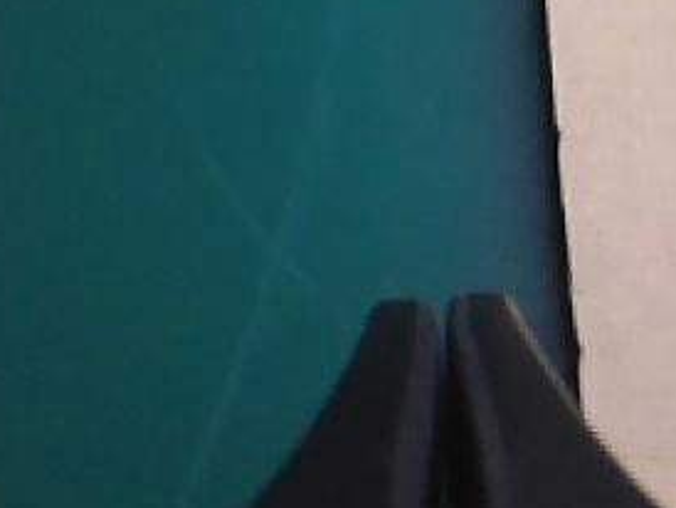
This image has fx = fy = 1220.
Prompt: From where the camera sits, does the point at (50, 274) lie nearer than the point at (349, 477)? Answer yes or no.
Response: No

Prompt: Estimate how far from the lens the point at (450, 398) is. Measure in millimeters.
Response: Around 100 millimetres

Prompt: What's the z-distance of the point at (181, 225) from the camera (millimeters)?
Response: Around 359 millimetres

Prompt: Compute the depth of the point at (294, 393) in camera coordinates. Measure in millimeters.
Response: Around 337 millimetres

